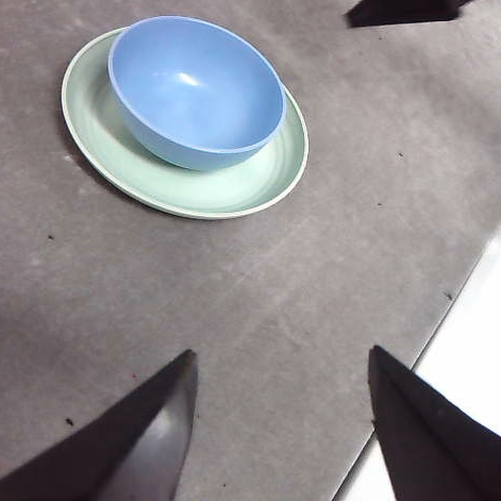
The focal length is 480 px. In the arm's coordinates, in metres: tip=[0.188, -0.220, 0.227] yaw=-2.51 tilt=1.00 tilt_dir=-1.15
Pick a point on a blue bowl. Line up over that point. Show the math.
Blue bowl: at (202, 99)
Going straight down, the gripper lands at: (175, 489)
Error right in the picture: about -0.020 m (as if seen from straight overhead; perspective puts the point's pixel right of the landing spot)
Error up in the picture: about 0.310 m
Picture right, in the arm's axes = (cos(yaw), sin(yaw)) = (cos(-2.51), sin(-2.51)) = (-0.807, -0.590)
Picture up, in the arm's axes = (-sin(yaw), cos(yaw)) = (0.590, -0.807)
Move = error right * picture right + error up * picture up = -0.020 * (-0.807, -0.590) + 0.310 * (0.590, -0.807) = (0.199, -0.238) m
Goal = tip + move = (0.188, -0.220) + (0.199, -0.238) = (0.387, -0.458) m
Length of the move = sqrt(0.199^2 + (-0.238)^2) = 0.310 m
Lined up already (within 0.02 m)? 0.310 >= 0.02, so no
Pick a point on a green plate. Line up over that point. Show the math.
Green plate: at (241, 189)
Going straight down, the gripper lands at: (175, 489)
Error right in the picture: about 0.024 m
Error up in the picture: about 0.224 m
Picture right, in the arm's axes = (cos(yaw), sin(yaw)) = (cos(-2.51), sin(-2.51)) = (-0.807, -0.590)
Picture up, in the arm's axes = (-sin(yaw), cos(yaw)) = (0.590, -0.807)
Move = error right * picture right + error up * picture up = 0.024 * (-0.807, -0.590) + 0.224 * (0.590, -0.807) = (0.113, -0.195) m
Goal = tip + move = (0.188, -0.220) + (0.113, -0.195) = (0.301, -0.415) m
Length of the move = sqrt(0.113^2 + (-0.195)^2) = 0.225 m
Lined up already (within 0.02 m)? 0.225 >= 0.02, so no
